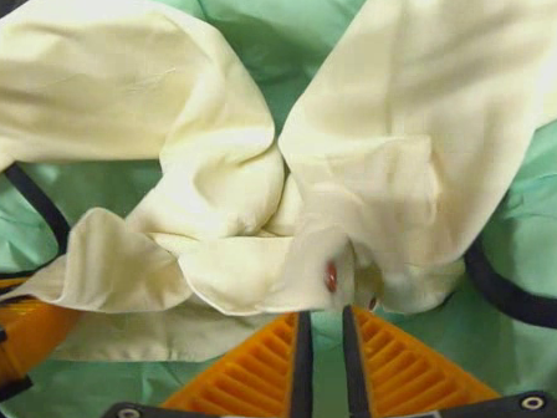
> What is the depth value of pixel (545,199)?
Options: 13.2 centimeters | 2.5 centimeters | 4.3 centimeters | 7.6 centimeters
13.2 centimeters
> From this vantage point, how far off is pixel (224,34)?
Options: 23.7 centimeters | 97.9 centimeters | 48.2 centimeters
23.7 centimeters
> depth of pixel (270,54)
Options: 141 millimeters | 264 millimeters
264 millimeters
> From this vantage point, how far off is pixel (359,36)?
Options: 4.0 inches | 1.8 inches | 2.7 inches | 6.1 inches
6.1 inches
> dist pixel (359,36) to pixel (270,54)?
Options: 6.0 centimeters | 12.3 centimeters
12.3 centimeters
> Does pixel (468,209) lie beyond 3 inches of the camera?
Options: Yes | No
Yes
